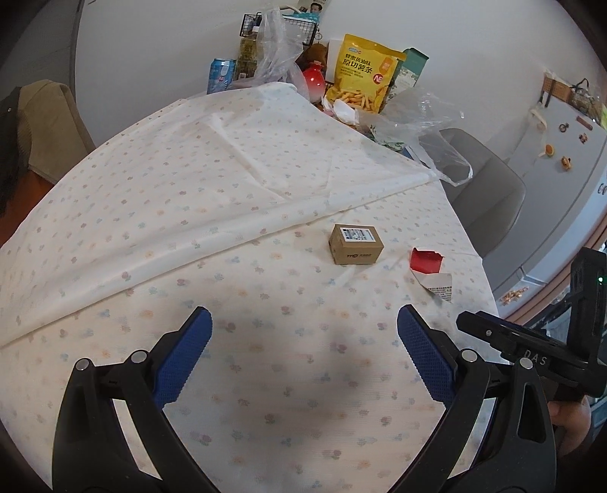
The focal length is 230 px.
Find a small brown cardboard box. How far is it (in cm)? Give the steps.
Location: (356, 244)
Endpoints: (356, 225), (356, 264)
Size in the image = 264 − 225 = 39 px
Real size ≈ 3.9 cm
Distance from the camera = focal length × real size / size in the image = 230 × 3.9 / 39 = 23.0 cm
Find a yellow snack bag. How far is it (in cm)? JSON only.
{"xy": [364, 72], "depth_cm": 56.8}
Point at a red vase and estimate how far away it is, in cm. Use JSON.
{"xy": [314, 79], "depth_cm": 57.7}
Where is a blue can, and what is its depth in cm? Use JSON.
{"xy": [221, 74], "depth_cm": 45.5}
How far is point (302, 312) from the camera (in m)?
0.18
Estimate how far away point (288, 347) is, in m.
0.16
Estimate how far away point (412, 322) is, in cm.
9.3
